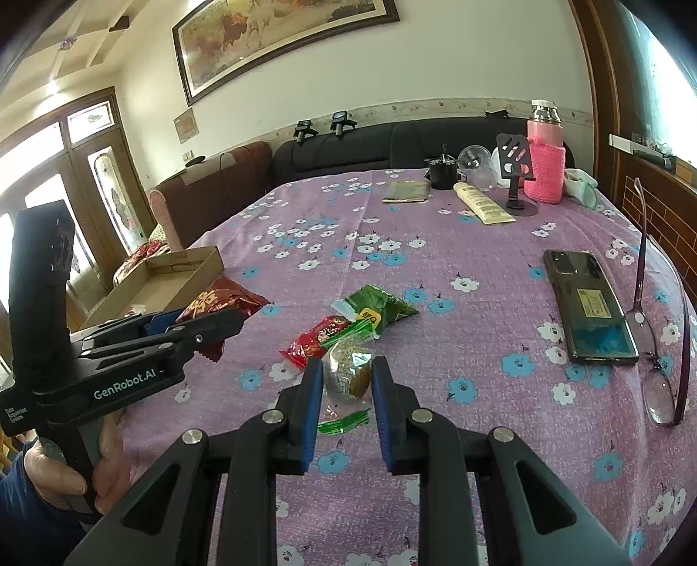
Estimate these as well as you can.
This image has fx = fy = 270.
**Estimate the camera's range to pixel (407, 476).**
12 centimetres.

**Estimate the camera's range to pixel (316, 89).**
141 centimetres.

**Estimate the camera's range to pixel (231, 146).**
188 centimetres.

